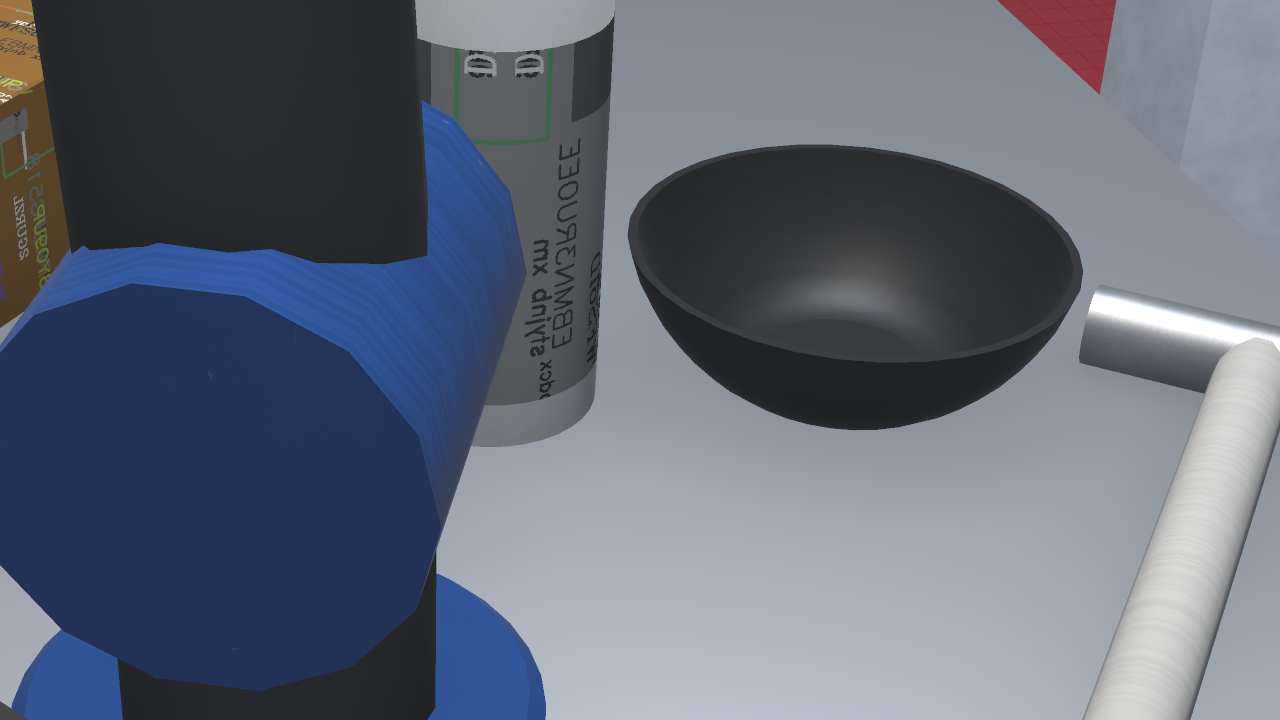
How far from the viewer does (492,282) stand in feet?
1.556

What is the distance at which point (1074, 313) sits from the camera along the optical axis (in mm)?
758

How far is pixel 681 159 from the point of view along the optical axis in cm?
84.4

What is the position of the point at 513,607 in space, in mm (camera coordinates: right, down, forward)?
(-35, 68, 601)

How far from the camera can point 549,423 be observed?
67.1cm

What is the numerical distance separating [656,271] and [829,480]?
0.092m

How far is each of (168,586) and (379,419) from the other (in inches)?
2.44

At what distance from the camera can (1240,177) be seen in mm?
2421

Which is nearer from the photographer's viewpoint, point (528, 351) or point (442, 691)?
point (442, 691)

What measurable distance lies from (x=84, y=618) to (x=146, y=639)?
1.3cm

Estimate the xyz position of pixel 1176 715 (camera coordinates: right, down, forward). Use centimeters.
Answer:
(13.3, 8.8, 54.5)

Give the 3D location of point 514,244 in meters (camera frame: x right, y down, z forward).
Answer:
(-0.028, -0.026, 0.497)

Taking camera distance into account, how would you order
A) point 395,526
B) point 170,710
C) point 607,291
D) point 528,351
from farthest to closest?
1. point 607,291
2. point 528,351
3. point 170,710
4. point 395,526

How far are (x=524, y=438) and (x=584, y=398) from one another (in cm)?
2.5

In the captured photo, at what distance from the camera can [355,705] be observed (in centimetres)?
47.7

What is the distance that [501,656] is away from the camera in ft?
1.733

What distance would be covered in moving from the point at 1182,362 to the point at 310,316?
1.249 ft

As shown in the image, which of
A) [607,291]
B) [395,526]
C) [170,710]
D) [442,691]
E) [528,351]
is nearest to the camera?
[395,526]

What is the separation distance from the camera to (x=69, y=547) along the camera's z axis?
433mm

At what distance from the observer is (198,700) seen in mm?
470

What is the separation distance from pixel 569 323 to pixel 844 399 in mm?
85

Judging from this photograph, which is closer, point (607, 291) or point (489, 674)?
point (489, 674)
